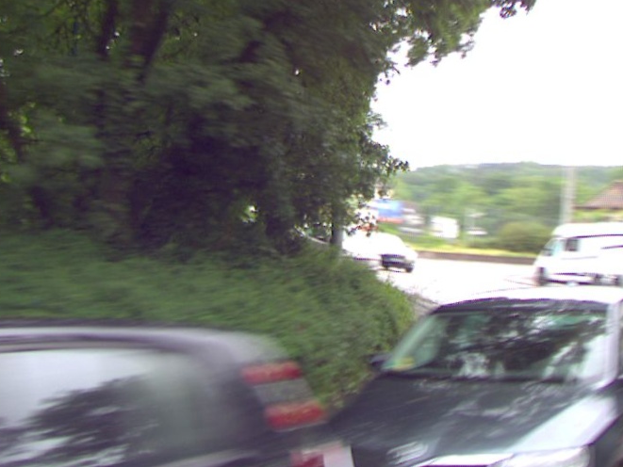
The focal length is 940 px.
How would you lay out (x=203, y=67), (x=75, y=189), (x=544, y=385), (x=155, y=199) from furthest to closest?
(x=155, y=199), (x=75, y=189), (x=203, y=67), (x=544, y=385)

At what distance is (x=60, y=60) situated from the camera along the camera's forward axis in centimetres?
1098

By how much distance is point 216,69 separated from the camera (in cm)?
1009

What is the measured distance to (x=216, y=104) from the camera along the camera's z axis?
10.7 meters

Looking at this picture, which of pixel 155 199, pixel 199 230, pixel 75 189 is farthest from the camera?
pixel 199 230

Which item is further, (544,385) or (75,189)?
(75,189)

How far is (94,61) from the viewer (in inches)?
410

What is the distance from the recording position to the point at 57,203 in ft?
42.4

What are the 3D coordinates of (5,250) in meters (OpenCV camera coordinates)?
(-3.03, 0.16, 8.99)

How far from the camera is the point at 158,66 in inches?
380

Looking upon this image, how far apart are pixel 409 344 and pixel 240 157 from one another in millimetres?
5966

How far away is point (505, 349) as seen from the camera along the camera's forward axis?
6823mm

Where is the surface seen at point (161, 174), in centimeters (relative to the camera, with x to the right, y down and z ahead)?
(-183, -68, 1117)

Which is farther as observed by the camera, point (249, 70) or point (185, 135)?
point (185, 135)

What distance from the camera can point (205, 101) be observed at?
940 cm

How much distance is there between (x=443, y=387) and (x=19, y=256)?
507 cm

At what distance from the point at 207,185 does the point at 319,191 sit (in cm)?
166

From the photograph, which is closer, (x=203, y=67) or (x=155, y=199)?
(x=203, y=67)

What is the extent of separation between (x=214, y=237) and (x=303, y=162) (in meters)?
1.55

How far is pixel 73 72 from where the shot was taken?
9596 mm

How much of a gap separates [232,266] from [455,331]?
480 cm

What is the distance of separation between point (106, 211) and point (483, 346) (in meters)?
4.98

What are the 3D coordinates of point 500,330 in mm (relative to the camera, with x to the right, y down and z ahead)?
(1340, 679, 6903)
